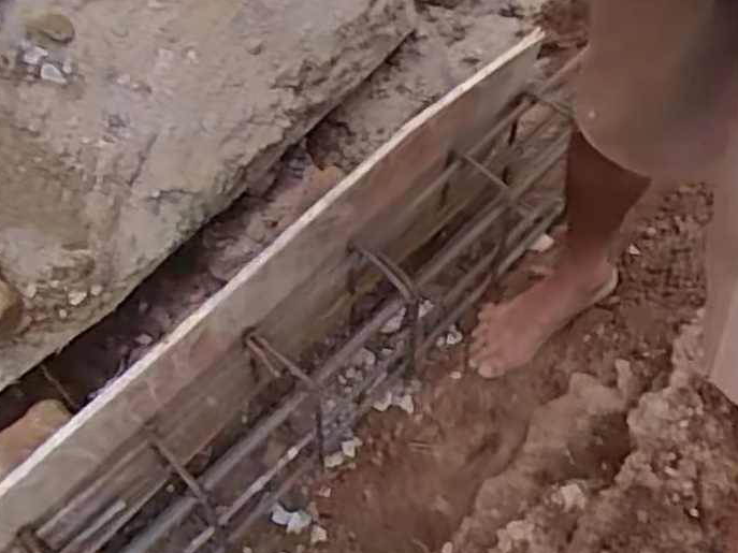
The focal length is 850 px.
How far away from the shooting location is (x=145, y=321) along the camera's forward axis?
1.072 meters

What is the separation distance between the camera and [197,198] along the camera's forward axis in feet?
3.186

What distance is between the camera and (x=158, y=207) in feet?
3.110

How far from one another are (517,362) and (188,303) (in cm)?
43.4

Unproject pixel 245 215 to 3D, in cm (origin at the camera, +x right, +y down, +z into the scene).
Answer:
(-16.1, -8.1, 110.6)

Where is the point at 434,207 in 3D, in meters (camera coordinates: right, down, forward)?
(0.088, -0.094, 1.143)

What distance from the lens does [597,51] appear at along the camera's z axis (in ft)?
2.364

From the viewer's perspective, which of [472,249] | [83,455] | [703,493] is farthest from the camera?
[472,249]

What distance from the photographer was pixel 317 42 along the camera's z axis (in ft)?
3.426

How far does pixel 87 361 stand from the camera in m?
1.028

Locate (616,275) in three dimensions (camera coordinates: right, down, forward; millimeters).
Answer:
(354, -3, 1227)

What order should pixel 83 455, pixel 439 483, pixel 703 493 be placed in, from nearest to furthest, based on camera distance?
pixel 703 493
pixel 83 455
pixel 439 483

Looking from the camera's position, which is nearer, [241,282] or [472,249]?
[241,282]

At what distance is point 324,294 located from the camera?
1.059m

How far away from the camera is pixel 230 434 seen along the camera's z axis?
3.665 ft

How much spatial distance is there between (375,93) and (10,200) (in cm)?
53.8

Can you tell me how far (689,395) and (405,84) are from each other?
2.054 ft

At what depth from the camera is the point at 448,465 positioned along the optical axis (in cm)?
108.6

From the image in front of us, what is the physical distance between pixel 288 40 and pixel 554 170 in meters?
0.467

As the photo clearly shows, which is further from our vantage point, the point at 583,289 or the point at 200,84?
the point at 583,289

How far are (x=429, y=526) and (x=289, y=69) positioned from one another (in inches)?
22.66

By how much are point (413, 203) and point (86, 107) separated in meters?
0.413

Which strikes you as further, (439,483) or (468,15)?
(468,15)
